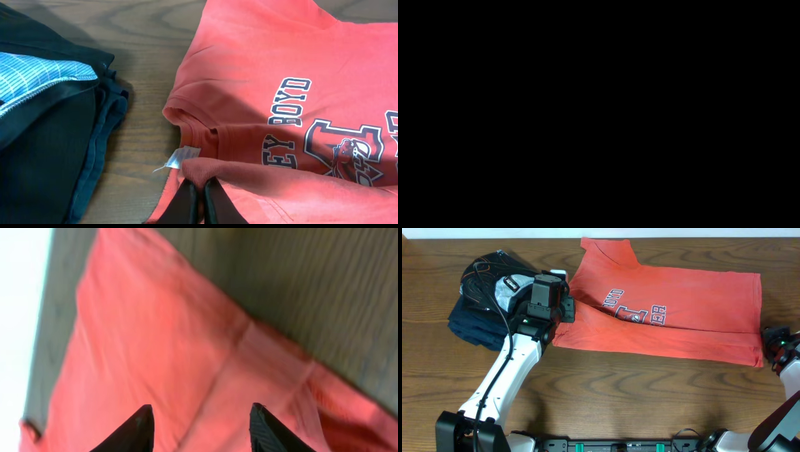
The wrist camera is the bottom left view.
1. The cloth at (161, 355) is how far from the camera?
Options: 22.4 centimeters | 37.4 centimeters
22.4 centimeters
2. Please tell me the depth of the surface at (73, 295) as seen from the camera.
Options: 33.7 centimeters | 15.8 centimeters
33.7 centimeters
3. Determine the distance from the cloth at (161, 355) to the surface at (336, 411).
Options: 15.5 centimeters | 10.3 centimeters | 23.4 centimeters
15.5 centimeters
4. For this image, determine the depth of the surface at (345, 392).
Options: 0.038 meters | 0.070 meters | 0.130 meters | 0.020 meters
0.130 meters
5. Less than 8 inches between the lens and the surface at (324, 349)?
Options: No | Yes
Yes
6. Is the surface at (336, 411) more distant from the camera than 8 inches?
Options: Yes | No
No
